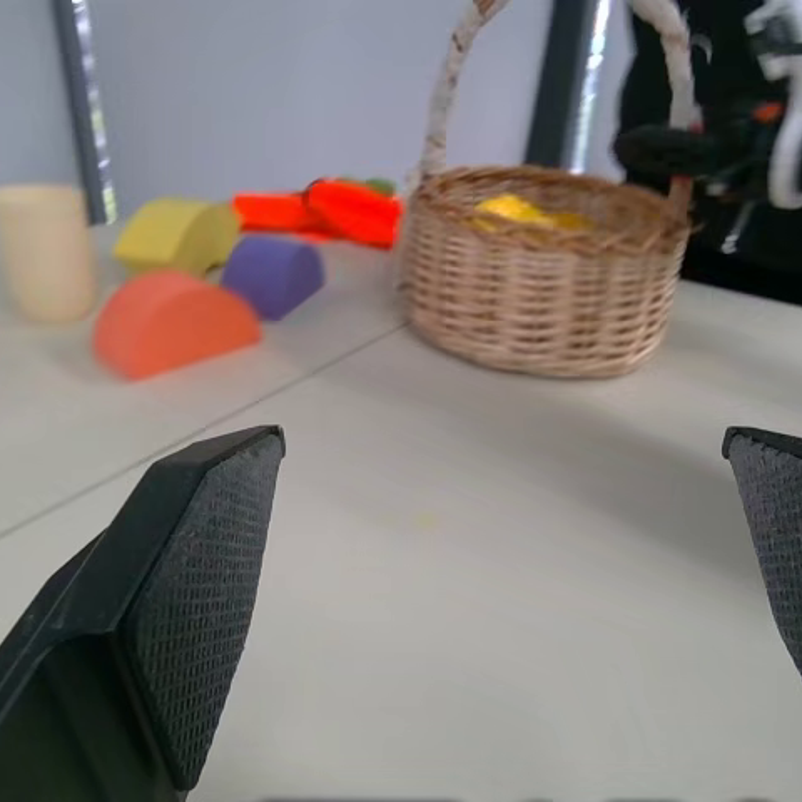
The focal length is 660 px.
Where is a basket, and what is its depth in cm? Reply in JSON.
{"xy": [510, 296], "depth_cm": 43.0}
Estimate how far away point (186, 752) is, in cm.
6.7
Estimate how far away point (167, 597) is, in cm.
6.5
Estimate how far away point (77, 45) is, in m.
0.861
